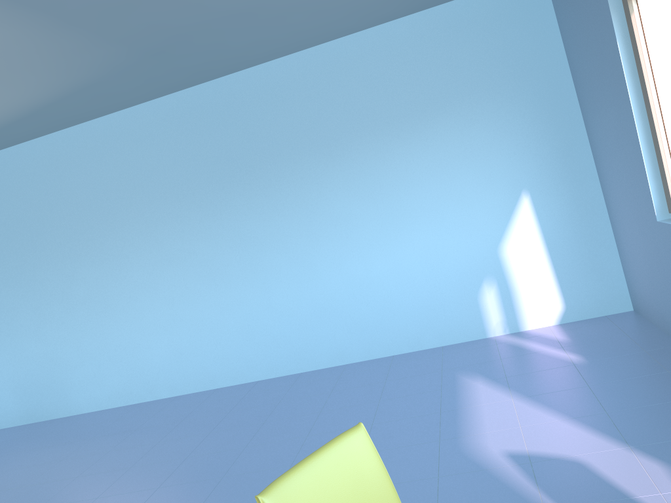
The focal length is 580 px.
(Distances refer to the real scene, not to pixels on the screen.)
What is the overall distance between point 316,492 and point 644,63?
2.75 m

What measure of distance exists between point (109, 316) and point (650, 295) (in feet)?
13.9

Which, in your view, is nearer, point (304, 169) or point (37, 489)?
point (37, 489)

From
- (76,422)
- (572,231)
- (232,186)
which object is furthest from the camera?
(76,422)

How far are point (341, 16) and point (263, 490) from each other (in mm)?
3551

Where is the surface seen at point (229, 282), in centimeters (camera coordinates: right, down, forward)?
(-87, 26, 479)

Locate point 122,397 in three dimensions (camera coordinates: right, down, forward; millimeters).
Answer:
(-1906, 1303, 5194)

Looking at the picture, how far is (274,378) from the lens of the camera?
479 cm

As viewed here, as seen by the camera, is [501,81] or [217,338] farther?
[217,338]

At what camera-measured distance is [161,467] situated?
346cm

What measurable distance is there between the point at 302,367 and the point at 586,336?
7.10 feet

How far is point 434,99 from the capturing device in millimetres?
4385

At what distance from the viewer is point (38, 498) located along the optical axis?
3.48 meters

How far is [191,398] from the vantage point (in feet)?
15.9

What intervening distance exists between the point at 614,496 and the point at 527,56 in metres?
3.20

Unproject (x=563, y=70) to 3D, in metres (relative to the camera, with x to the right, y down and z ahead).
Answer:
(1.64, -1.30, 4.18)

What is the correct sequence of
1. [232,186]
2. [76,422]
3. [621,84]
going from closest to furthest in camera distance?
1. [621,84]
2. [232,186]
3. [76,422]

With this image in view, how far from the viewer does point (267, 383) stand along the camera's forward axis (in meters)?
4.69

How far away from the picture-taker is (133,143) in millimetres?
4942

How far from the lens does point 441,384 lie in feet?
11.8

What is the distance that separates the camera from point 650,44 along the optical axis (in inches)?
115

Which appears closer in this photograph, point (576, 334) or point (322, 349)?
point (576, 334)

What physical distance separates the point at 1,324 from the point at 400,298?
3741 mm
